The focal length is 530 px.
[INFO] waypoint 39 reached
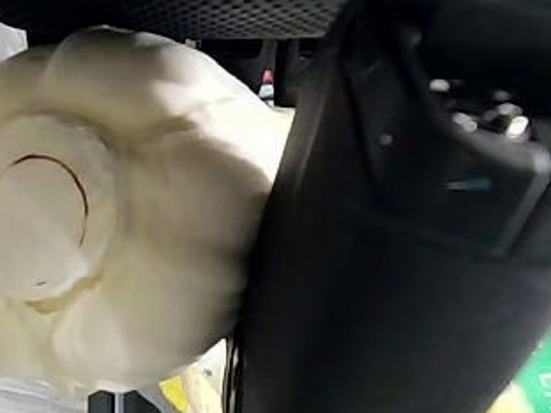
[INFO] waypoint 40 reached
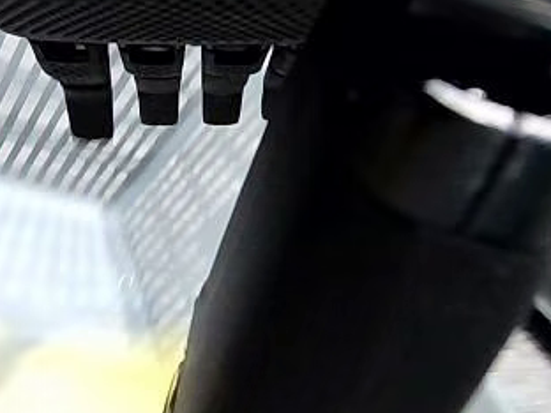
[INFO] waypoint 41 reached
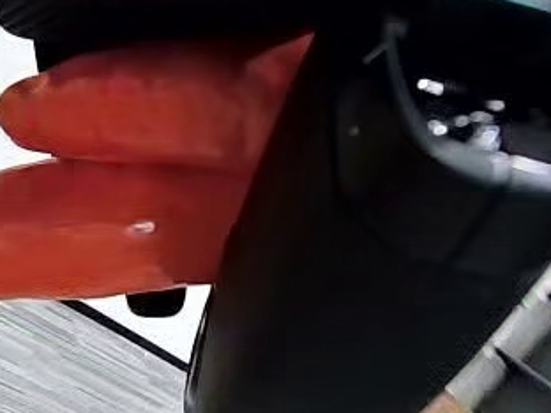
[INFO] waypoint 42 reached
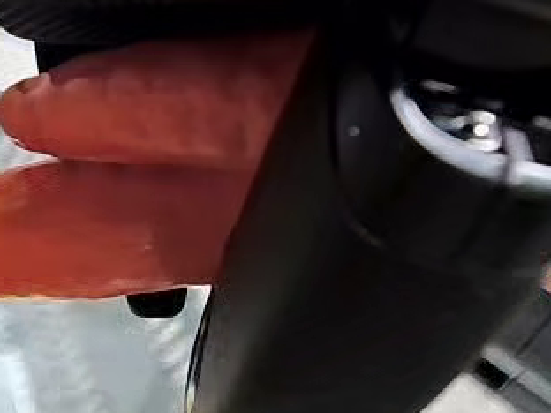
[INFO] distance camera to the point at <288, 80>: 3.3 in.
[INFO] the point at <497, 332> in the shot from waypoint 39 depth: 2.8 in.
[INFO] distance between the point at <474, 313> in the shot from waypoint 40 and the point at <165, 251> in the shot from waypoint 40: 15.9 in.
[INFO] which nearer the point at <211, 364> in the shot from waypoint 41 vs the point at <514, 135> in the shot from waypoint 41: The point at <514, 135> in the shot from waypoint 41.
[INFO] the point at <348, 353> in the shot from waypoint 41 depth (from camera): 3.0 in.
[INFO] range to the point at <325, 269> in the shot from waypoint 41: 2.8 in.
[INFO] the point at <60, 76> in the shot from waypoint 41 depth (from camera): 3.7 in.
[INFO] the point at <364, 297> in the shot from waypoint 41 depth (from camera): 2.8 in.
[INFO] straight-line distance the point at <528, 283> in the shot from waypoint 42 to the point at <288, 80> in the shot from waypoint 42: 1.7 in.
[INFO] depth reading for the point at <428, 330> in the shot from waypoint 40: 2.7 in.
